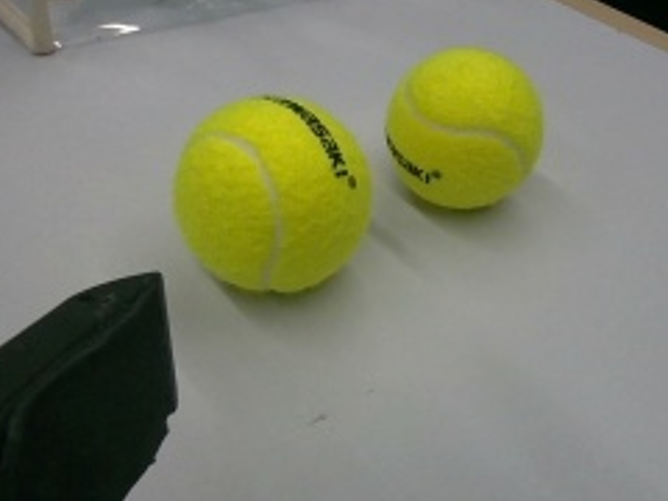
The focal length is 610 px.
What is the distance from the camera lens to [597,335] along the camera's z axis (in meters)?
0.22

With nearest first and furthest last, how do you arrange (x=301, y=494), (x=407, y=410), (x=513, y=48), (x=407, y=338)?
(x=301, y=494), (x=407, y=410), (x=407, y=338), (x=513, y=48)

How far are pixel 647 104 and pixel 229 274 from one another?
0.29 m

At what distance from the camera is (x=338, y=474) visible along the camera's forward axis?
0.18m

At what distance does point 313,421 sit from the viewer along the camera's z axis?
18.9 cm

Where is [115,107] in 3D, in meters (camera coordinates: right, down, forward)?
(-0.104, -0.069, 0.310)

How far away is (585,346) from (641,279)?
51 millimetres

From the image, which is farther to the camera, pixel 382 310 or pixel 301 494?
pixel 382 310

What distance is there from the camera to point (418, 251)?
24.7 centimetres

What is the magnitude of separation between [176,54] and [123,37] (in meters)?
0.04

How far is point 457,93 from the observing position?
22.5 centimetres

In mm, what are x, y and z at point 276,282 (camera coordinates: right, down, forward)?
(-18, 10, 199)

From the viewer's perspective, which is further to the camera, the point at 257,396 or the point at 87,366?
the point at 257,396

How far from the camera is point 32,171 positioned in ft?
0.89

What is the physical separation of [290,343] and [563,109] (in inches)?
9.01

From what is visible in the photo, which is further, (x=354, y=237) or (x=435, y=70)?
(x=435, y=70)

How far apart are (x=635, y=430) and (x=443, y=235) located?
0.11 meters

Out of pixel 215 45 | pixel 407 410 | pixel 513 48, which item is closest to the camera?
pixel 407 410

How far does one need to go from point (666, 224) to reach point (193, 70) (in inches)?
10.14

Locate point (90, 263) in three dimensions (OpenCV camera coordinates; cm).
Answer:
(-8.7, 0.5, 23.3)

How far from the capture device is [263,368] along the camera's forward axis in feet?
0.66

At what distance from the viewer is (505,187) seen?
0.786ft

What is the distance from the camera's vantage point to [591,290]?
0.24m
